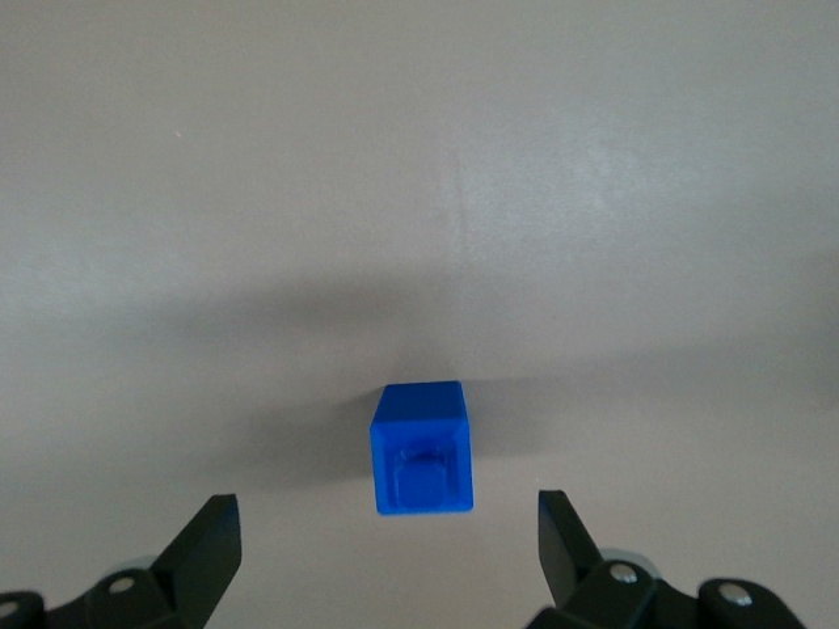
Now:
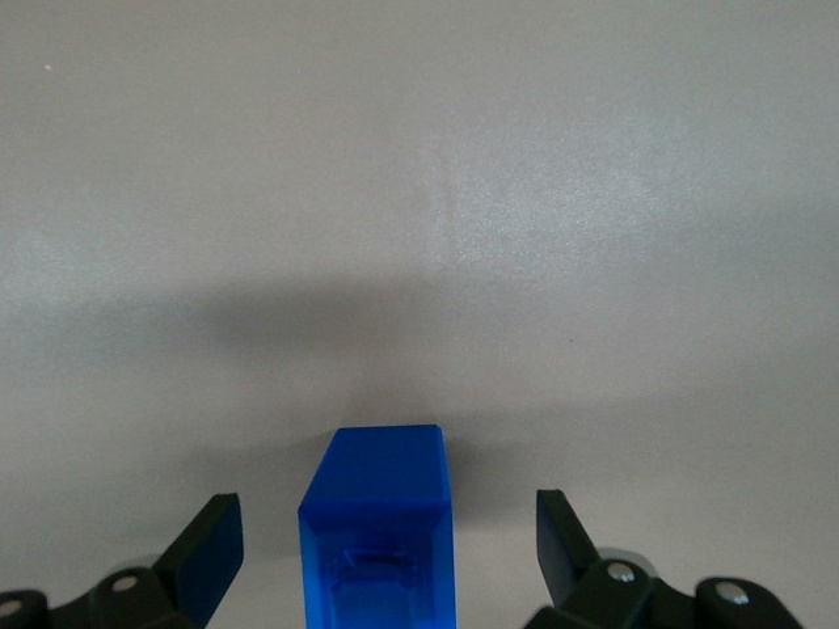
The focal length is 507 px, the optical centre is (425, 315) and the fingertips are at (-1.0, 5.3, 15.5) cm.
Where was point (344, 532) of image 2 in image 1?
[400, 439]
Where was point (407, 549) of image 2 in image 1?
[440, 450]
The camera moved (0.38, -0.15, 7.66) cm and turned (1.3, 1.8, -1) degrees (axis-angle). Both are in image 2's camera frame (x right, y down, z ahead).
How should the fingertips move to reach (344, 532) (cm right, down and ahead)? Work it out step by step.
Match in image 1: (400, 439)
Lens distortion: small
With the camera's turn undone = (400, 439) rotated by (-1.3, -1.8, 1) degrees = (382, 451)
Parallax in y = 451 - 532 = -81 px
Pixels from centre = 451 - 315 = 136 px
Depth = (focal length * move down - pixels from centre * move ahead) / parallax = (507 * (-0.15) - 136 * 7.66) / (-81) = (-76.05 - 1041.76) / (-81) = -1117.81 / (-81) = 13.8 cm
Right of the camera = (x - centre x) * depth / focal length = (344 - 425) * 13.8 / 507 = -2.2 cm
Down from the camera = (y - centre y) * depth / focal length = (532 - 315) * 13.8 / 507 = 5.9 cm
From the fingertips = (right, down, depth) - fingertips = (-2.2, 5.9, 13.8) - (-1.0, 5.3, 15.5) = (-1.2, 0.6, -1.7) cm
Would the fingertips close on that exact spot? yes
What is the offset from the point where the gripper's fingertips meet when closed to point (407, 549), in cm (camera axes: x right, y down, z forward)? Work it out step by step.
Match in image 1: (440, 450)
Lens distortion: small
With the camera's turn undone = (440, 450) rotated by (-1.3, -1.8, 1) degrees = (422, 462)
Parallax in y = 462 - 549 = -87 px
Pixels from centre = 462 - 315 = 147 px
Depth = (focal length * move down - pixels from centre * move ahead) / parallax = (507 * (-0.15) - 147 * 7.66) / (-87) = (-76.05 - 1126.02) / (-87) = -1202.07 / (-87) = 13.8 cm
Right of the camera = (x - centre x) * depth / focal length = (407 - 425) * 13.8 / 507 = -0.5 cm
Down from the camera = (y - centre y) * depth / focal length = (549 - 315) * 13.8 / 507 = 6.4 cm
From the fingertips = (right, down, depth) - fingertips = (-0.5, 6.4, 13.8) - (-1.0, 5.3, 15.5) = (0.5, 1.1, -1.7) cm
Would the fingertips close on that exact spot? yes
